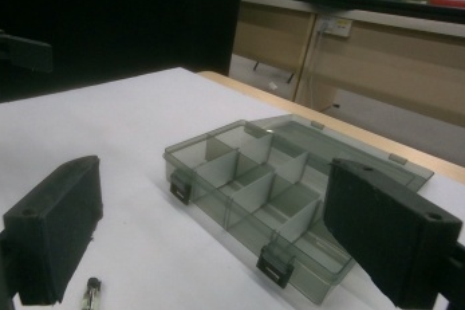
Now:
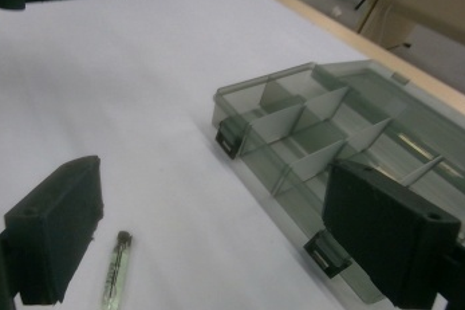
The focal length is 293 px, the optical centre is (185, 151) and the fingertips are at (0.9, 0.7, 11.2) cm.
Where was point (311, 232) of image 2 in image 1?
[261, 252]
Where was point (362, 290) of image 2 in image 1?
[311, 293]
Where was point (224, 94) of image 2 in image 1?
[172, 152]
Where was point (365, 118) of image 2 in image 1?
[292, 157]
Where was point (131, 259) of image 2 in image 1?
[101, 302]
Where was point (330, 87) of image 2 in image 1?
[259, 137]
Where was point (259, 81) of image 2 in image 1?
[200, 138]
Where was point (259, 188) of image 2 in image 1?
[213, 225]
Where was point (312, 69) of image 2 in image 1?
[244, 125]
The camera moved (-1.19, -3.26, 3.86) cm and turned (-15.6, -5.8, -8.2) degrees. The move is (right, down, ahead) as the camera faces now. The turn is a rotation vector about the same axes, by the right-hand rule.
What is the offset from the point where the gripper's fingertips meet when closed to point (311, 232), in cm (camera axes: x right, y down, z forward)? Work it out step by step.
In image 1: (261, 252)
Lens distortion: small
With the camera's turn undone = (261, 252) rotated by (15.6, 5.8, 8.2) degrees = (279, 182)
Shift in y = 182 − 232 = -50 px
Pixels from centre = 182 − 151 = 31 px
Depth = (focal length × move down − pixels from centre × move ahead) ÷ shift = (293 × (-3.26) − 31 × 3.86) ÷ (-50) = (-955.18 − 119.66) ÷ (-50) = -1074.84 ÷ (-50) = 21.5 cm
Right of the camera ≈ 9.4 cm
Down from the camera ≈ 6.1 cm
From the fingertips = (right, down, depth) − fingertips = (9.4, 6.1, 21.5) − (0.9, 0.7, 11.2) = (8.5, 5.4, 10.3) cm
Between the fingers? no
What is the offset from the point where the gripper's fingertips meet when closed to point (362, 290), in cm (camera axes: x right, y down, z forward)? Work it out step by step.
In image 1: (311, 293)
Lens distortion: small
With the camera's turn undone = (311, 293) rotated by (15.6, 5.8, 8.2) degrees = (318, 225)
Shift in y = 225 − 290 = -65 px
Pixels from centre = 225 − 151 = 74 px
Depth = (focal length × move down − pixels from centre × move ahead) ÷ shift = (293 × (-3.26) − 74 × 3.86) ÷ (-65) = (-955.18 − 285.64) ÷ (-65) = -1240.82 ÷ (-65) = 19.1 cm
Right of the camera ≈ 11.7 cm
Down from the camera ≈ 9.2 cm
From the fingertips = (right, down, depth) − fingertips = (11.7, 9.2, 19.1) − (0.9, 0.7, 11.2) = (10.8, 8.5, 7.9) cm
Between the fingers? no
